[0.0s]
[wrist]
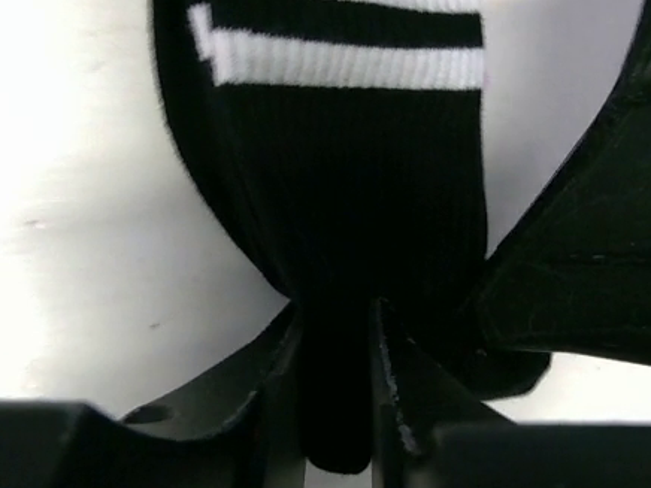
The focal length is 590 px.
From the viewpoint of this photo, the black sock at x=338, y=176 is 0.151 m away.
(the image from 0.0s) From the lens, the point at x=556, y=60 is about 0.179 m away.
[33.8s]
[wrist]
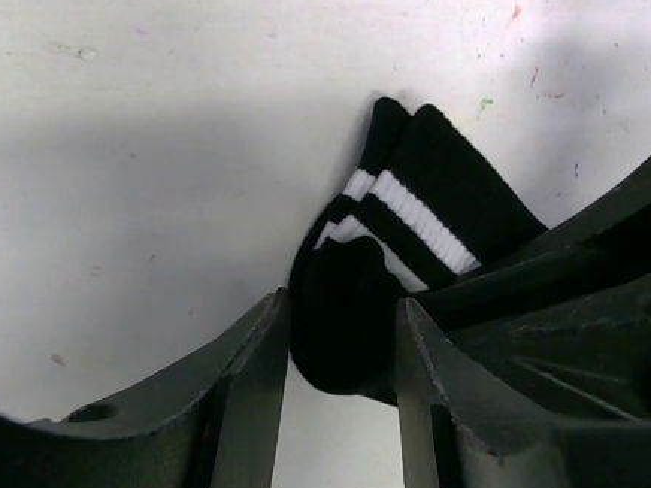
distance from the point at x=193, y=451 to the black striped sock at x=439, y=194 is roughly 0.140 m
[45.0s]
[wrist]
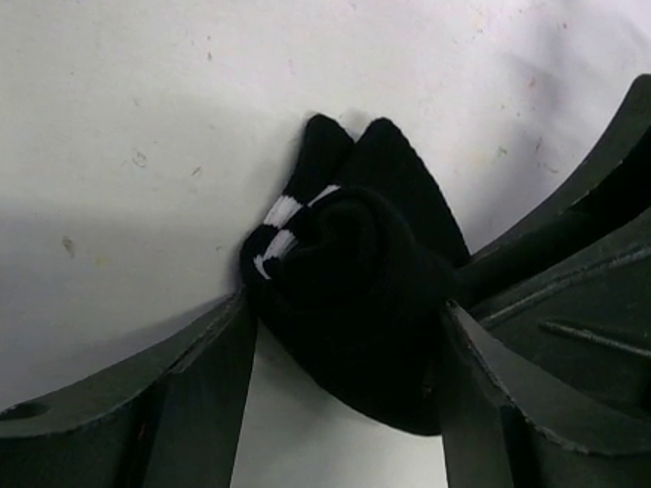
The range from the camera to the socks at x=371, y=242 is 0.147 m.
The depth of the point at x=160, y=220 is 0.138 m.
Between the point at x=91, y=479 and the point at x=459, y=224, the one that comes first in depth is the point at x=91, y=479.
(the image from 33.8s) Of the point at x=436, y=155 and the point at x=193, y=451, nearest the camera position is the point at x=193, y=451.
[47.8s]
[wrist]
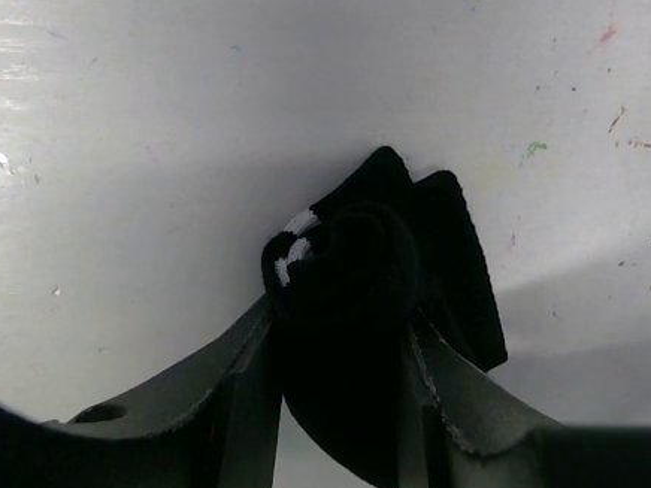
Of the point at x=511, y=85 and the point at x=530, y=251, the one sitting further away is the point at x=530, y=251.
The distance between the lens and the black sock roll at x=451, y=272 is 0.159 m.
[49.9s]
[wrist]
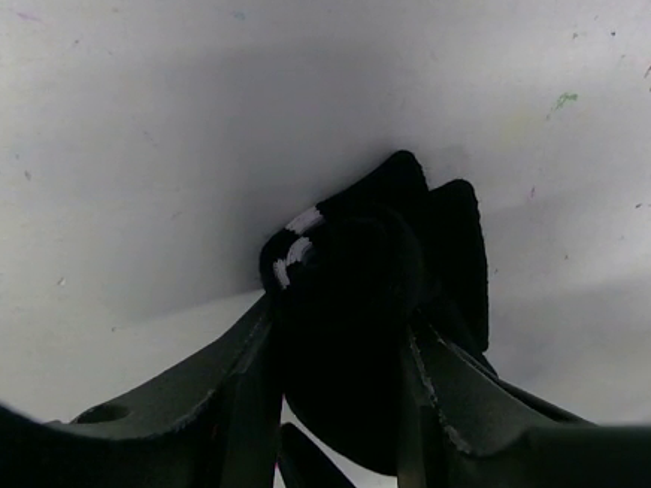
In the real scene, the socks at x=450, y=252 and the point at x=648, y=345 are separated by 0.162 m, point to point.
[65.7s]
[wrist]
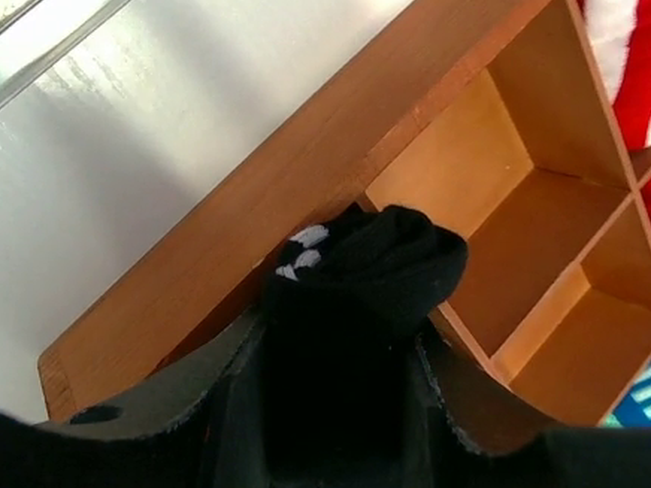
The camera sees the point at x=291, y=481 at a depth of 0.130 m.
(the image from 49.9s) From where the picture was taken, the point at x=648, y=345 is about 0.261 m away.
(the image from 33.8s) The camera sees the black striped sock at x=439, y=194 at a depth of 0.195 m.
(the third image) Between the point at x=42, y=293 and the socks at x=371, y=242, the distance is 0.074 m.
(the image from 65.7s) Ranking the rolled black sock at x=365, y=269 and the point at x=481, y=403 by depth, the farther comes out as the rolled black sock at x=365, y=269.
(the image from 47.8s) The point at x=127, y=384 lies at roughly 0.090 m from the camera.
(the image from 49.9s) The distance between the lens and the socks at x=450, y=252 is 0.158 m.
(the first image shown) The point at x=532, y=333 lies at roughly 0.142 m from the camera.
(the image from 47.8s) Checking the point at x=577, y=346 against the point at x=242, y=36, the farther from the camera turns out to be the point at x=577, y=346.
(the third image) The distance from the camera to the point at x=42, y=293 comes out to 0.123 m.
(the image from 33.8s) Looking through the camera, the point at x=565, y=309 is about 0.162 m away.
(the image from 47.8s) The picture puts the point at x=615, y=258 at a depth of 0.202 m.
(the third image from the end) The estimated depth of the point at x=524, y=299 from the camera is 0.195 m.
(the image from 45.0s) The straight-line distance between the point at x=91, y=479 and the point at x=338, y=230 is 0.094 m.
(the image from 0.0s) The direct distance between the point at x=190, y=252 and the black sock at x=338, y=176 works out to 0.042 m.
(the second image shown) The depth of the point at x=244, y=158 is 0.173 m.
